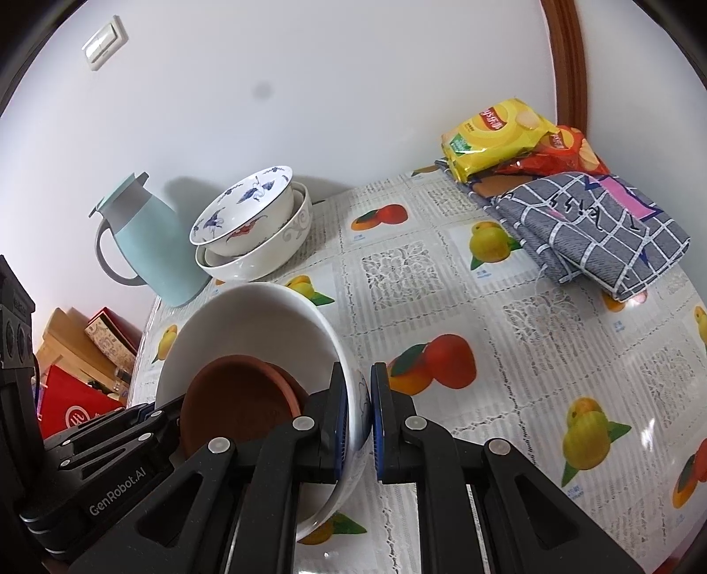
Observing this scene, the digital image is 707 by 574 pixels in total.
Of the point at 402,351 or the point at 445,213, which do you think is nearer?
the point at 402,351

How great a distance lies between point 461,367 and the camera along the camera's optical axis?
22.2cm

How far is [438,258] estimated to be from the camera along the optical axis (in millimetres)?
303

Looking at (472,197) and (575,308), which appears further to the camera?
(472,197)

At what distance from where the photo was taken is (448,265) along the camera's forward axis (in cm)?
29.3

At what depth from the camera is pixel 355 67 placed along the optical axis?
0.313 meters

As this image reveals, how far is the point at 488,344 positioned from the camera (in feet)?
0.740

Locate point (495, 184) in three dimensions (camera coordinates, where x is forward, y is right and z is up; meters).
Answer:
(0.345, 0.205, 0.175)

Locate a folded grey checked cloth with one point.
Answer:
[597,225]

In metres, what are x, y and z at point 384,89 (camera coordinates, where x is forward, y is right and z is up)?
(0.349, 0.042, 0.349)

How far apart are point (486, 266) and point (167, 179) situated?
538mm

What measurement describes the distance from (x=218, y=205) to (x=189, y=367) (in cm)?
35.9

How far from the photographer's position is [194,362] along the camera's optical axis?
135 millimetres

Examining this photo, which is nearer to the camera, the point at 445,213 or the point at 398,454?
the point at 398,454

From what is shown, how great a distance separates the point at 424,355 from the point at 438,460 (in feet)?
0.601

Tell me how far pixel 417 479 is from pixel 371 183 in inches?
18.98

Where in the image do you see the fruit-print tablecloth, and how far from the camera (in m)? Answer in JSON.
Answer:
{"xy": [508, 318], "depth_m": 0.233}

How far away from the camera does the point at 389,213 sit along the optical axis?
1.259 ft

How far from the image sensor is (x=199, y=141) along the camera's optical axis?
1.137ft
